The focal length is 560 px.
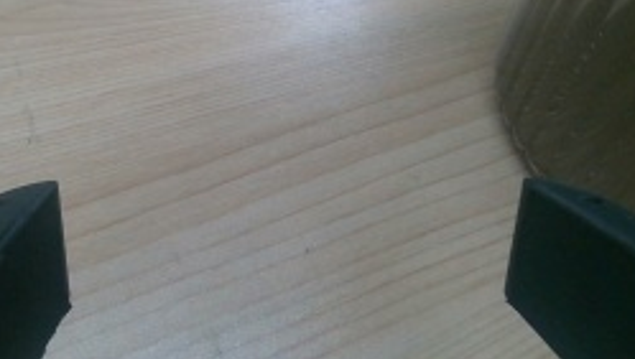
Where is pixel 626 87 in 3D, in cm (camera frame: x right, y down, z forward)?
(8.4, -2.5, 16.8)

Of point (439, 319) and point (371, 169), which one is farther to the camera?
point (371, 169)

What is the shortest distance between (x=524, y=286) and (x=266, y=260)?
3.40 inches

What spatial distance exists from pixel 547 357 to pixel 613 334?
0.094 metres

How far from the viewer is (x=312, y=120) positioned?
8.12 inches

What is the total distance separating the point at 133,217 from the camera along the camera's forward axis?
0.563 ft

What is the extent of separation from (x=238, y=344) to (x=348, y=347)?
1.23 inches

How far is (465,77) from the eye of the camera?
0.231 m

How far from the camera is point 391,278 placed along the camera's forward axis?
17.5 cm

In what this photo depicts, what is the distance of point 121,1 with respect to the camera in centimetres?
22.9

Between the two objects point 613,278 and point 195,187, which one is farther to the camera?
point 195,187

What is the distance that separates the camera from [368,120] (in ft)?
0.690

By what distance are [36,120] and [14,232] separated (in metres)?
0.130

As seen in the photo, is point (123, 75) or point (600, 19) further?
point (123, 75)

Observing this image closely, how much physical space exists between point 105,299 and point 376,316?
0.261ft

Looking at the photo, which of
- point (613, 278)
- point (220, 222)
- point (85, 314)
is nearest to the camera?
point (613, 278)

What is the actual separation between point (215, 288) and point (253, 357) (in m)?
0.023

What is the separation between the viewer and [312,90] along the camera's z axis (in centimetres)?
21.5

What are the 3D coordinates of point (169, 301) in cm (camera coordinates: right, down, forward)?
(-4.4, 3.6, 15.8)

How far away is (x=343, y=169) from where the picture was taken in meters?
0.196

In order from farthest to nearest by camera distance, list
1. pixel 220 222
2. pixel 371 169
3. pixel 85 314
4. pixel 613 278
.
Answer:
pixel 371 169
pixel 220 222
pixel 85 314
pixel 613 278

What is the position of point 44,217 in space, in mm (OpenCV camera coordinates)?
(-44, 6, 84)

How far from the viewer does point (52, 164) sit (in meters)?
0.178
